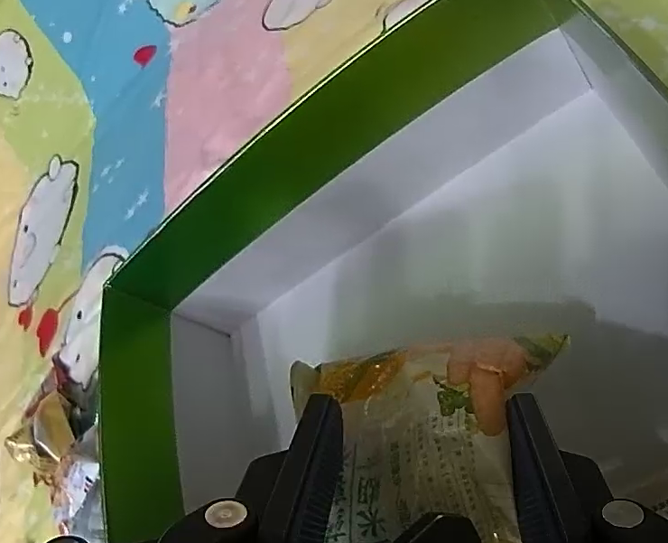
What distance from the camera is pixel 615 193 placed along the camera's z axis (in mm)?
160

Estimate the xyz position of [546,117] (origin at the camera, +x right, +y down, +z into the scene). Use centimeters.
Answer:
(7.6, -5.6, 18.5)

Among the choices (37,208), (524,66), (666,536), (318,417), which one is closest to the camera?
(666,536)

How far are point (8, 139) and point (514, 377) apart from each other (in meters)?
0.62

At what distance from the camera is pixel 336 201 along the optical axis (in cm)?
20.4

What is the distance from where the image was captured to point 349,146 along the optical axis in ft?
0.60

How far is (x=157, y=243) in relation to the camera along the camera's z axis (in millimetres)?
204

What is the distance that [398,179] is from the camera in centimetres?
20.0

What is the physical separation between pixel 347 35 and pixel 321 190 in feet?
0.43

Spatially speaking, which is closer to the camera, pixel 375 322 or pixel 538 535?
pixel 538 535

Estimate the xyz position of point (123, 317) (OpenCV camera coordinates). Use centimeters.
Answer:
(-8.6, 1.9, 21.5)

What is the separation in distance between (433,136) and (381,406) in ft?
0.34

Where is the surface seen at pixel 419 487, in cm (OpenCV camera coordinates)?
(1.6, 4.4, 10.7)

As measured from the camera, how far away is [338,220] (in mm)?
212

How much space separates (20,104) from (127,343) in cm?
46.1

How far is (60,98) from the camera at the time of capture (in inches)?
20.38

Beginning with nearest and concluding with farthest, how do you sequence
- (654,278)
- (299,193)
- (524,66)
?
(654,278) → (524,66) → (299,193)

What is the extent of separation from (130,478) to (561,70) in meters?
0.21

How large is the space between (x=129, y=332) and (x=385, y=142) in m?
0.12

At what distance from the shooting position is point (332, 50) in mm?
289

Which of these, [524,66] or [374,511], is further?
[524,66]

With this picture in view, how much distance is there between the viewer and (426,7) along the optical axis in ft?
0.48

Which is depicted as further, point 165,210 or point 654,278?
point 165,210
